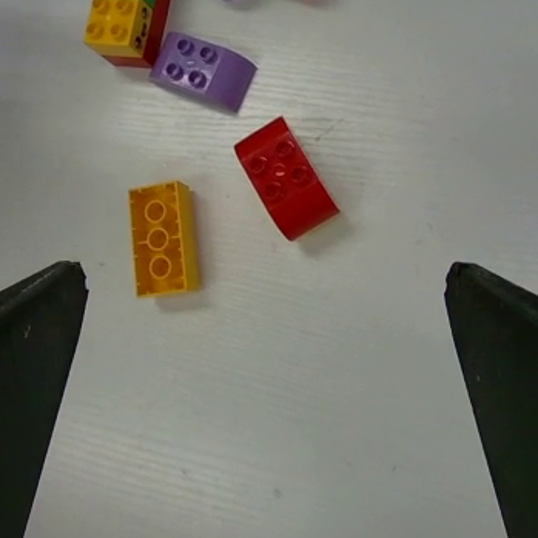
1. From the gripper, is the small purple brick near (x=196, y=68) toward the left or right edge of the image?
left
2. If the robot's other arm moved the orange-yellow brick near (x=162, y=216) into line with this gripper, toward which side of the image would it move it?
right
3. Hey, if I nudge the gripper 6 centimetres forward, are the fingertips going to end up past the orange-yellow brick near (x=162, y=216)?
no
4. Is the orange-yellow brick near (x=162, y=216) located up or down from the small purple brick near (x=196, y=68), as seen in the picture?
down
